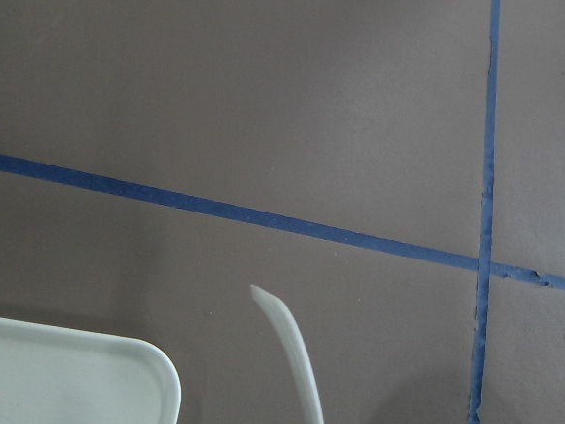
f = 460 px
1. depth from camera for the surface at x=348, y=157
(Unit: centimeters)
Approximately 33.0 centimeters.
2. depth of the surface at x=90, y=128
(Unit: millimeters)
Approximately 287 millimeters.
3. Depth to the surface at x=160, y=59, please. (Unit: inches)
Approximately 12.1 inches.
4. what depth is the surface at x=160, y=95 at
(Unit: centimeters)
Approximately 30.3 centimeters.
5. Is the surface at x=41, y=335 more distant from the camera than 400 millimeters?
No.
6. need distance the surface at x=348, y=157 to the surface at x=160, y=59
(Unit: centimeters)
Approximately 14.6 centimeters.
